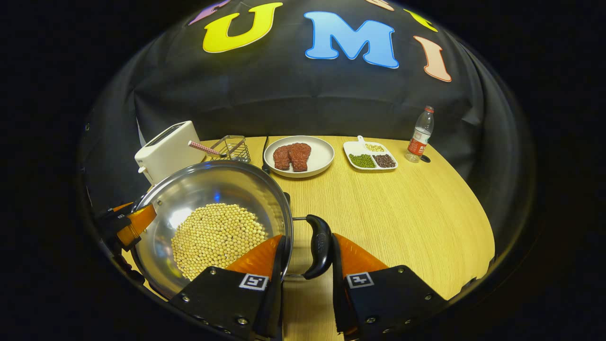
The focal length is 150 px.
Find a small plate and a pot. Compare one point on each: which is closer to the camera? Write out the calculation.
Small plate: pixel (323, 150), depth ≈ 48.9 cm
Pot: pixel (230, 183), depth ≈ 23.5 cm
Depths: 23.5 < 48.9
Closer: pot
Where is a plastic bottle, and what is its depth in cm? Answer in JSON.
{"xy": [423, 127], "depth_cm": 35.0}
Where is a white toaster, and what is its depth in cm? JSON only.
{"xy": [180, 155], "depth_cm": 33.2}
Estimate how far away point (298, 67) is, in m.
0.402
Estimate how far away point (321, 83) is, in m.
0.446
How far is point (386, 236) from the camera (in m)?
0.250
